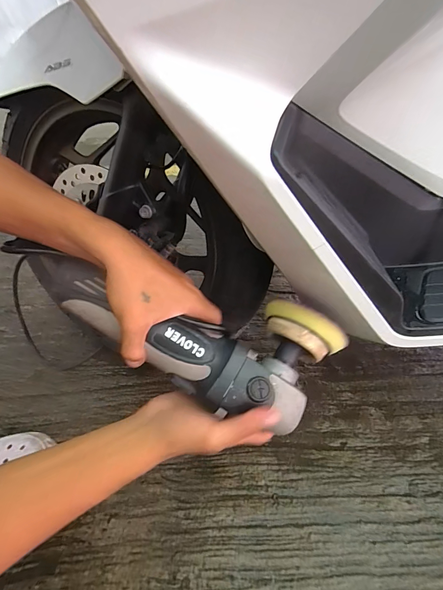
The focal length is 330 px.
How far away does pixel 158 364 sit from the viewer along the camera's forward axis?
330 millimetres

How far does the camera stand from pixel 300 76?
0.21m

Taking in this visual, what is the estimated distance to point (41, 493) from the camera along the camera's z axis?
0.27 metres

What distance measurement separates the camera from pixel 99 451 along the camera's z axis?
288 millimetres

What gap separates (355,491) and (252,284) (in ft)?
1.16

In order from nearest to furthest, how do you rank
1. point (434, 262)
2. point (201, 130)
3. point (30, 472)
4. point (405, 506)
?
point (201, 130), point (30, 472), point (434, 262), point (405, 506)

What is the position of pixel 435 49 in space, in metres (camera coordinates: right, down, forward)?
(0.151, -0.174, 0.230)

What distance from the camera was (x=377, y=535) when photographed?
1.490ft

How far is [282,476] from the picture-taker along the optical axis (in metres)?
0.50

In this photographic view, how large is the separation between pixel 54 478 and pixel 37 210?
0.23 m

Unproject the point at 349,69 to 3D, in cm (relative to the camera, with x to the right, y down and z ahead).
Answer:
(8.7, -15.4, 22.1)

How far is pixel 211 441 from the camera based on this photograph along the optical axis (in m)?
0.29

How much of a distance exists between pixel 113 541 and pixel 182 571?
0.10m

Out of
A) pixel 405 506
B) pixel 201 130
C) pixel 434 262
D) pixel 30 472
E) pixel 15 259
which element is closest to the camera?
pixel 201 130

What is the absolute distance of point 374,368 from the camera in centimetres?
65.5

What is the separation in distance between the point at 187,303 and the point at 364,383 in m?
0.47

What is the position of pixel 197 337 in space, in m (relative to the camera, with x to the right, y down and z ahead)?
(-0.024, 0.042, 0.327)

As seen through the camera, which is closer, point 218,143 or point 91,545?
point 218,143

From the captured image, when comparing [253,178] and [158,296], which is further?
[158,296]

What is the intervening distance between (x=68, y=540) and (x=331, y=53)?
0.62m

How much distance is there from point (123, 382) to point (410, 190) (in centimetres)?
55.6

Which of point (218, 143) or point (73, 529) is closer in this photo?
point (218, 143)

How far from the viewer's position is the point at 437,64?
24.4 centimetres
